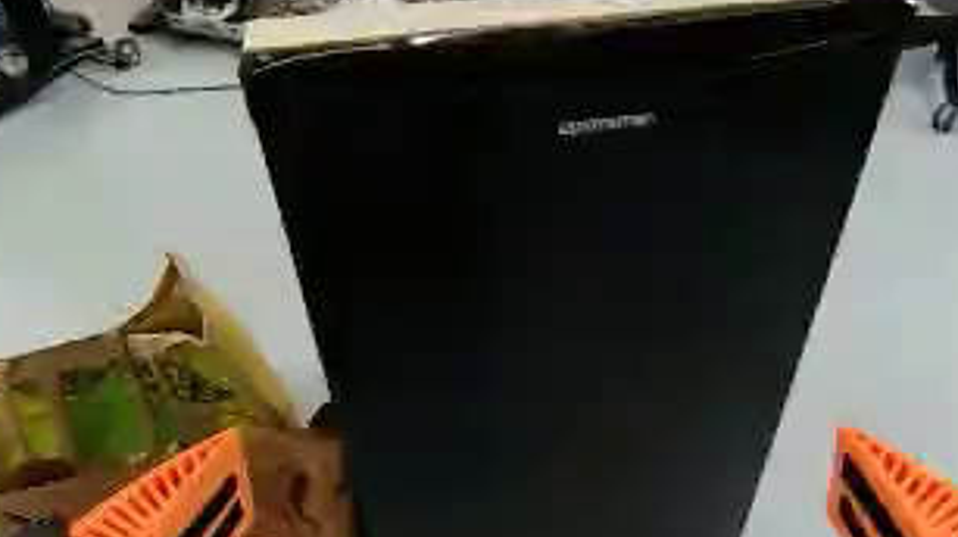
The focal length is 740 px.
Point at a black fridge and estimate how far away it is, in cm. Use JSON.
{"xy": [569, 113], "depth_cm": 49.7}
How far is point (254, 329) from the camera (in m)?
1.395
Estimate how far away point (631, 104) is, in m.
0.503
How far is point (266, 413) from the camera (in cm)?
109.4
